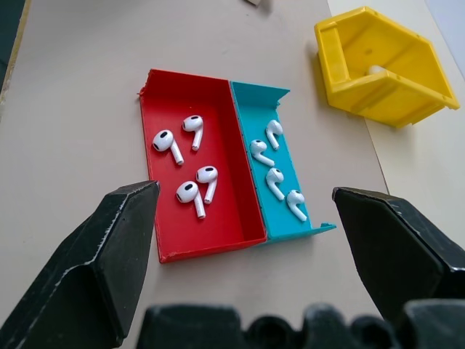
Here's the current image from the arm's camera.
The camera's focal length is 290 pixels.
In terms of width, is the red tray at 171,96 smaller than 0.03 meters? Return a boolean. -> false
Imagine sliding the earbud at 163,141 to where the red tray at 171,96 is: how far left/right, up/down and forward/back does it go, by the camera's axes? -> right by 0.000 meters, then up by 0.043 meters, then forward by 0.029 meters
